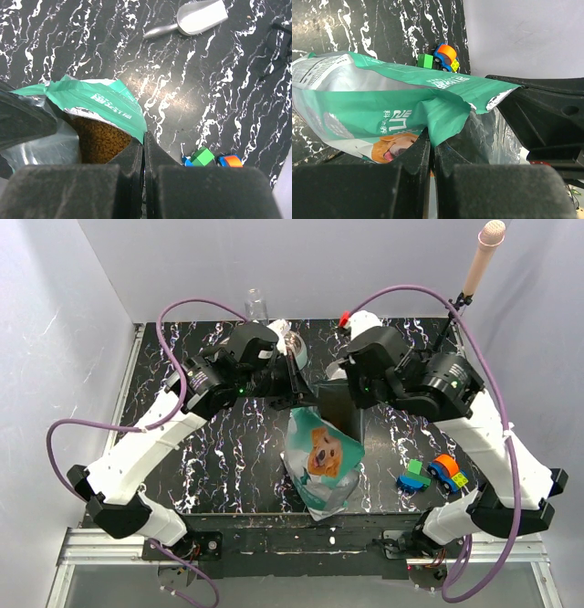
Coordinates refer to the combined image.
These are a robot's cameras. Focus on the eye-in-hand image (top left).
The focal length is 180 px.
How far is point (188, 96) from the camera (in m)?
0.50
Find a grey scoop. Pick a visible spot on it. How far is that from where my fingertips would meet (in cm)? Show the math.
Where the fingertips would meet: at (144, 135), depth ~ 14.9 cm
Grey scoop: at (196, 20), depth ~ 47.5 cm
Forward = object depth - fingertip depth = 47.5 - 14.9 = 32.6 cm
Right of the fingertips ~ 13.7 cm
Down from the fingertips ~ -26.2 cm
Straight-line distance = sqrt(forward**2 + right**2 + down**2) = sqrt(32.6**2 + 13.7**2 + (-26.2)**2) = 44.0 cm
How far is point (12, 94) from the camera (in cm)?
11.9
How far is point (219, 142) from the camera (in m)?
0.51
